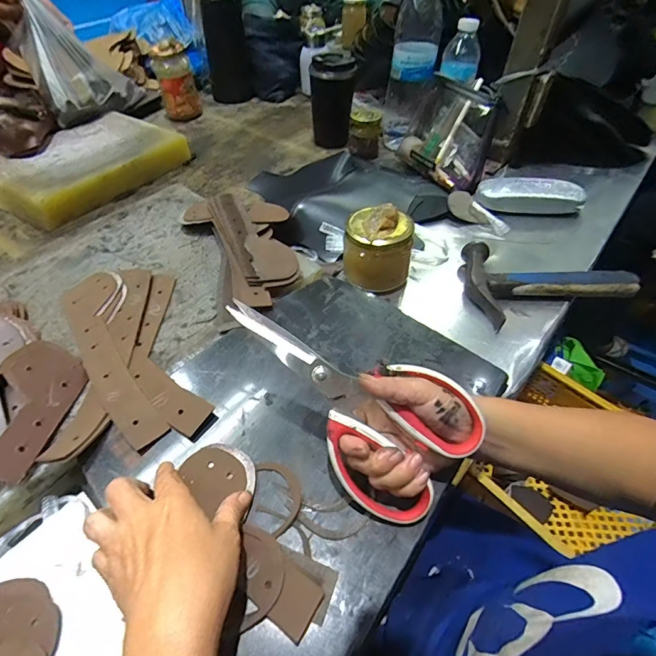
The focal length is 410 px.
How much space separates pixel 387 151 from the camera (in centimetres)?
82.5

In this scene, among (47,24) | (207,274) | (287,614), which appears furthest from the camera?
(47,24)

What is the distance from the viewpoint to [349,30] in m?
1.090

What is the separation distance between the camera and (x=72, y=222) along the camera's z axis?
66.1cm

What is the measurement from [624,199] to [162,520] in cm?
80.8

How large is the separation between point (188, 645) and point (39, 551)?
20.5 centimetres

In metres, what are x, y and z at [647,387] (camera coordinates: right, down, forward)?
(0.982, 0.182, 1.267)

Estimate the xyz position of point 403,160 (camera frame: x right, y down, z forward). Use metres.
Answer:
(0.140, -0.310, 0.768)

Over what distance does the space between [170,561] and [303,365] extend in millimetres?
149

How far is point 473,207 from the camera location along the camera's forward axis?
633mm

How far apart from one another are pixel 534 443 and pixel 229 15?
102.3 centimetres

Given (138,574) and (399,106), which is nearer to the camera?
(138,574)

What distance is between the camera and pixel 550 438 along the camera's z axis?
327mm

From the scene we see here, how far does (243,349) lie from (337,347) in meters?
0.095

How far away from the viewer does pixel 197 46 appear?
97.2 centimetres

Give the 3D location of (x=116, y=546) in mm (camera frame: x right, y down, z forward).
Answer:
(-132, 136, 258)

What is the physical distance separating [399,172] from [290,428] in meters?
0.561

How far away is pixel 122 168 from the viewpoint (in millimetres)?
692

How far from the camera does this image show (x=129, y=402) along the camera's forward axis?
37.2 cm

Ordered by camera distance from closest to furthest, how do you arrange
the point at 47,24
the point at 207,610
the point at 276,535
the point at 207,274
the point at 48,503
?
the point at 207,610, the point at 276,535, the point at 48,503, the point at 207,274, the point at 47,24

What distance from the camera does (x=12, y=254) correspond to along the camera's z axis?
60.1cm

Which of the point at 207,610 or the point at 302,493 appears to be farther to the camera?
the point at 302,493

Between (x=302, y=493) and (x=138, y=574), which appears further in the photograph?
(x=302, y=493)
